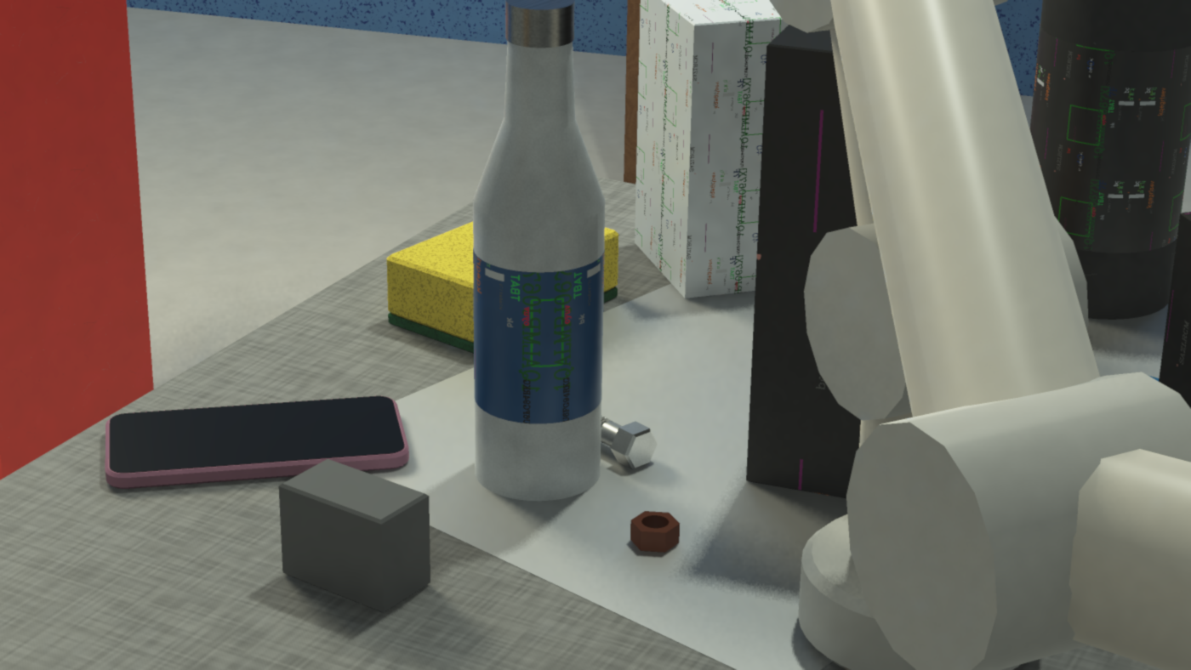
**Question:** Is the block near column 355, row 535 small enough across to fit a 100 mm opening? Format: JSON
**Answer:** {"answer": true}

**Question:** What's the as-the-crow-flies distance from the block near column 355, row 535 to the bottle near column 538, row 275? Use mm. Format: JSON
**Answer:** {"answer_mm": 145}

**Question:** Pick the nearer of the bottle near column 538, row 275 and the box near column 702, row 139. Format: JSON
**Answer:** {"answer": "bottle"}

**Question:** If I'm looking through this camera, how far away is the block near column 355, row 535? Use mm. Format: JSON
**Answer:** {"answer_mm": 940}

